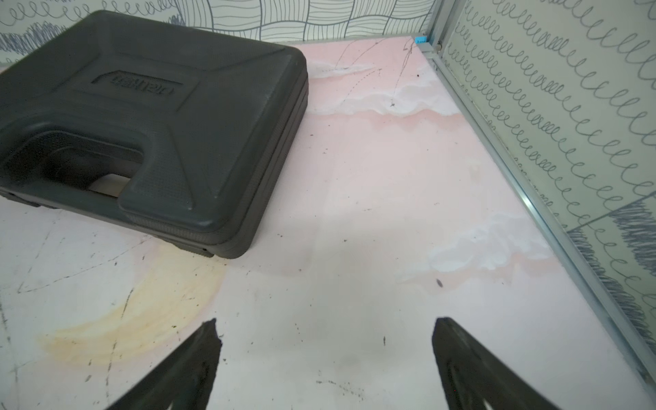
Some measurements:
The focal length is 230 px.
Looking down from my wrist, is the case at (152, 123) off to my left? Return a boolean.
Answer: true
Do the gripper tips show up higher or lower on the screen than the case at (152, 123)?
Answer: lower
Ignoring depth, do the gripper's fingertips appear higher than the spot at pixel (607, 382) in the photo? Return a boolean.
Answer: true
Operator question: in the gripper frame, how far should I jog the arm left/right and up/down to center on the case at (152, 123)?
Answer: left by 0.124m, up by 0.060m
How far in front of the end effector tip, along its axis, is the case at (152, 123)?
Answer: 0.106m
